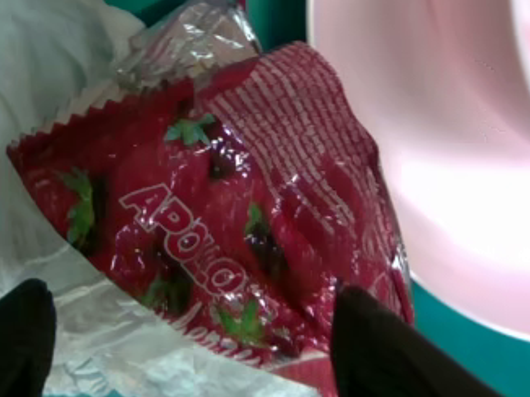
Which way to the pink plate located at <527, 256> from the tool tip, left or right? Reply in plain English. The pink plate located at <527, 256> lies to the gripper's right.
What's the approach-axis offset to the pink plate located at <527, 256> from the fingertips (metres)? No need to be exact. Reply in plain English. Looking down the gripper's axis, the fingertips are behind the pink plate located at <527, 256> by 0.05 metres.
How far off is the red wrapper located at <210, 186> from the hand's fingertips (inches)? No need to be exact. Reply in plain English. Straight-line range from the fingertips to the red wrapper located at <210, 186>: 1 inch.
